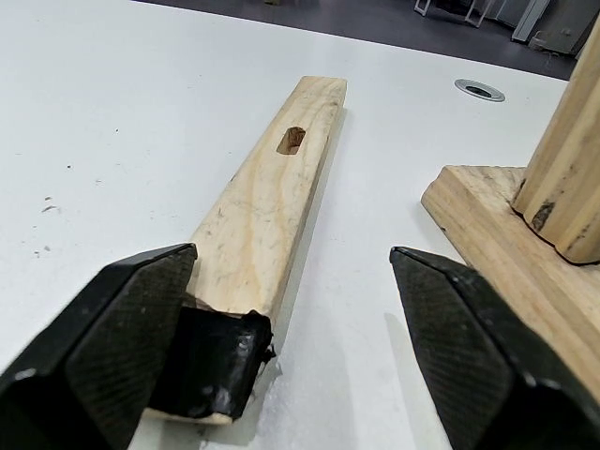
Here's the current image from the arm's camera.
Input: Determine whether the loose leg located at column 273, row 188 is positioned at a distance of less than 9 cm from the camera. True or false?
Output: False
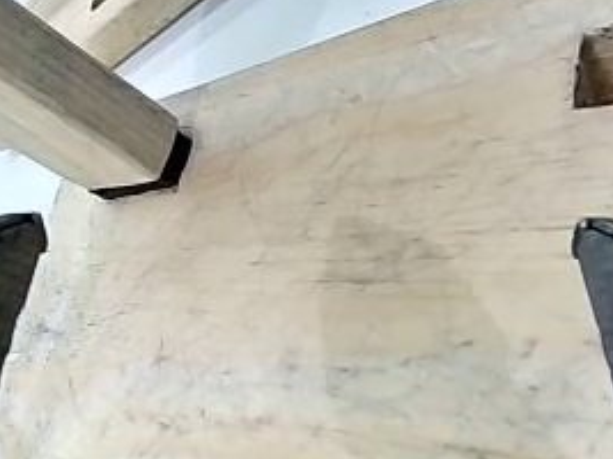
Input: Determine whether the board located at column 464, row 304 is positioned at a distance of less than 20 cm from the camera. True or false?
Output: True
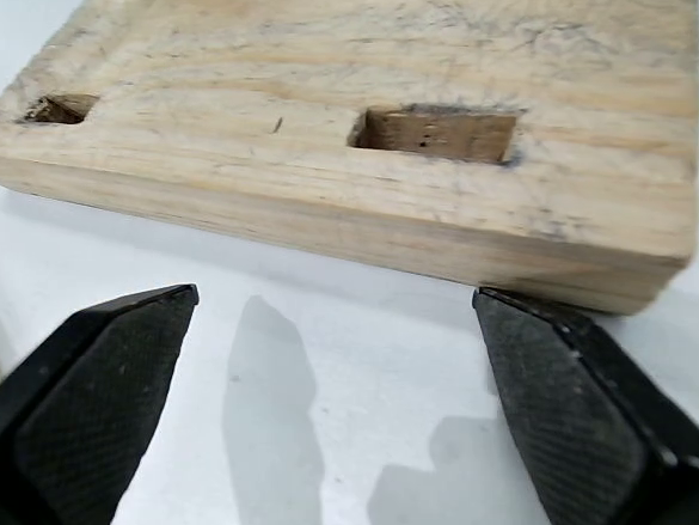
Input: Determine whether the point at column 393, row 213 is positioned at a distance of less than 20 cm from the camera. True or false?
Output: True
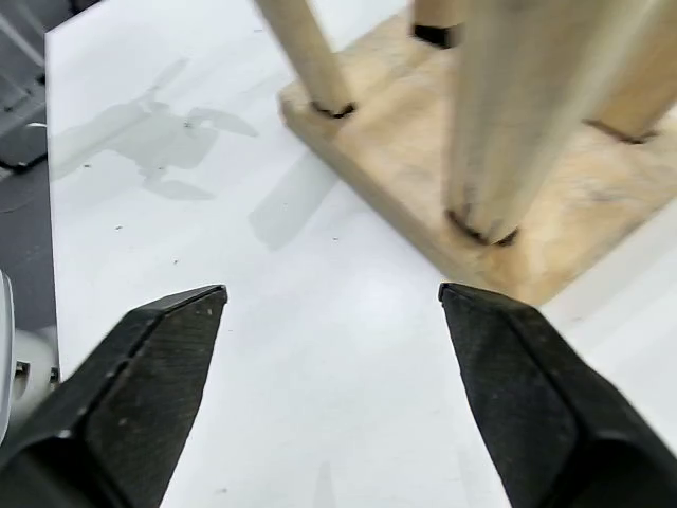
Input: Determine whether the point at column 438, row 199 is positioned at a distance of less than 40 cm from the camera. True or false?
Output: True
